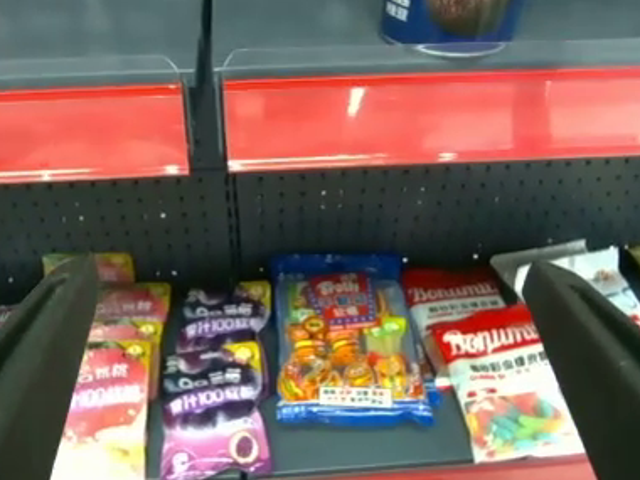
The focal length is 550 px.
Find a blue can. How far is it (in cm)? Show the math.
Position in the image: (448, 21)
Edge pixels: (383, 21), (516, 21)
Span in pixels = 516 − 383 = 133 px
Physical span ≈ 5.9 cm
Distance from the camera = focal length × physical span ÷ span in pixels = 550 × 5.9 ÷ 133 = 24.4 cm
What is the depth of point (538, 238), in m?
0.72
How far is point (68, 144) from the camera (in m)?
0.24
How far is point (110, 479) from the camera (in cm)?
53.7
